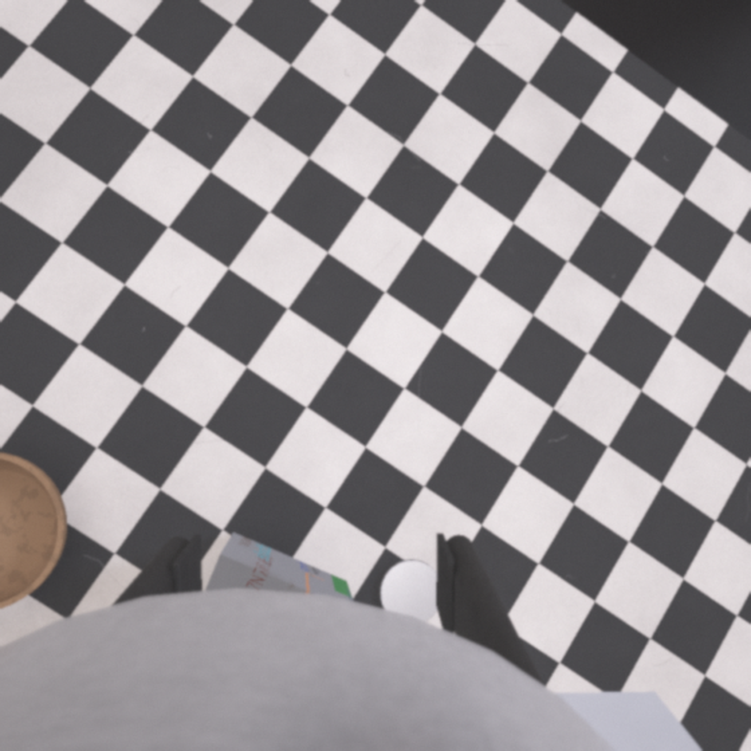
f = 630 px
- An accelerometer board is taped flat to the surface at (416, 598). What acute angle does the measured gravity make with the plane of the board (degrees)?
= 90
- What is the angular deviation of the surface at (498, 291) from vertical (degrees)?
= 90
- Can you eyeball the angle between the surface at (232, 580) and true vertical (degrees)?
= 39
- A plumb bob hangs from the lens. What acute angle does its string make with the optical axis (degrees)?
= 9
